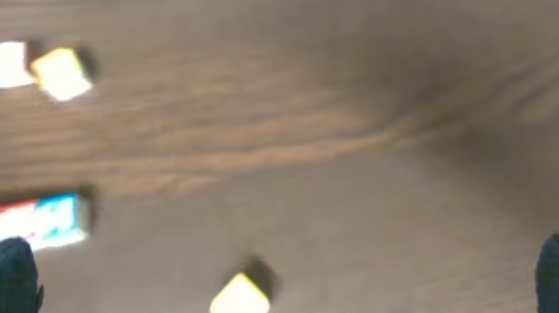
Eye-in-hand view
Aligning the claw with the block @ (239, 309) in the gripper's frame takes 28 mm to the left and 217 mm down.
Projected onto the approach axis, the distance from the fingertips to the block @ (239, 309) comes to 189 mm.
